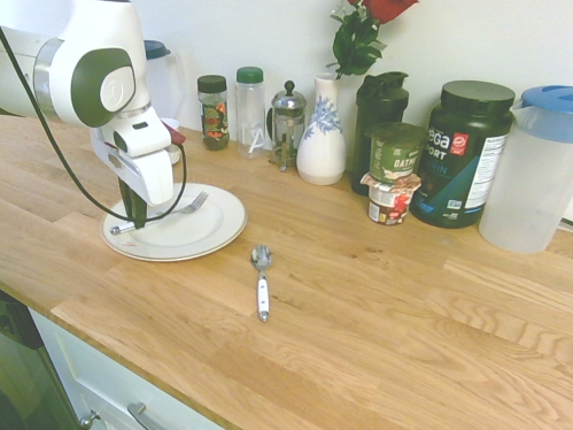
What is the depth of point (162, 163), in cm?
62.4
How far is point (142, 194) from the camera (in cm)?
65.7
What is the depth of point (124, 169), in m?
0.673
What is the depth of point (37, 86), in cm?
49.3
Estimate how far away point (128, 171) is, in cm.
66.6
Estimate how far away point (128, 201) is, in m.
0.740
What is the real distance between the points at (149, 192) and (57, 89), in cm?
17.9
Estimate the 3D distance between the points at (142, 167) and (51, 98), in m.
0.142
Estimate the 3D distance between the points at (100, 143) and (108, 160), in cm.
2.9
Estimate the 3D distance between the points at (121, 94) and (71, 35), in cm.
7.7
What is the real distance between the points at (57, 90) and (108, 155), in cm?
21.4
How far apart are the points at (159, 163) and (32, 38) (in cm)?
19.9
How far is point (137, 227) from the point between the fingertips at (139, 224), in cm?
1.3
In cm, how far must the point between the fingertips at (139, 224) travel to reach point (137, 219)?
2.7
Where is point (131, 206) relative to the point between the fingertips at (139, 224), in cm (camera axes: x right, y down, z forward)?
-0.2, -2.6, -4.2
